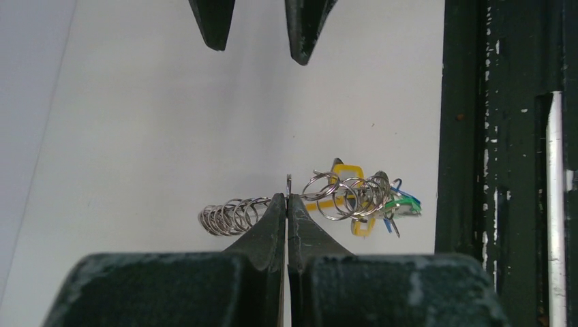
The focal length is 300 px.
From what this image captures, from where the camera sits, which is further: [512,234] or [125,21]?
[125,21]

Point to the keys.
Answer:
(401, 204)

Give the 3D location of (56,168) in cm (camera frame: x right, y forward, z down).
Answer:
(-43.7, 54.0, 0.5)

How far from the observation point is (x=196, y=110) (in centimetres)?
43.7

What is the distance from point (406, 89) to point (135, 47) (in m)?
0.467

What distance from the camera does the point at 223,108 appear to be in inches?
16.47

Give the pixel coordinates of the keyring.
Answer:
[232, 214]

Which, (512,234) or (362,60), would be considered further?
(362,60)

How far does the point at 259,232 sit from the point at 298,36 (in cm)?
9.5

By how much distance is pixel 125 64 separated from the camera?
520mm

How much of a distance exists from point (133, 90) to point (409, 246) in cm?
48.7

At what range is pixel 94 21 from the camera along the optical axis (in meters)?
0.579

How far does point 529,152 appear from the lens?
27.0 centimetres

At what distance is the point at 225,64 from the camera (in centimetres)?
43.3

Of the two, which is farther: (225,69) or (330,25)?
(225,69)

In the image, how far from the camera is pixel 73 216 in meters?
0.500

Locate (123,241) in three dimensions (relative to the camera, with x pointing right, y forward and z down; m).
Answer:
(-0.256, 0.446, 0.116)

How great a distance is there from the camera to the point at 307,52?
5.75 inches

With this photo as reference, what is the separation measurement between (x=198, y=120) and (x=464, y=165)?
34.8 centimetres
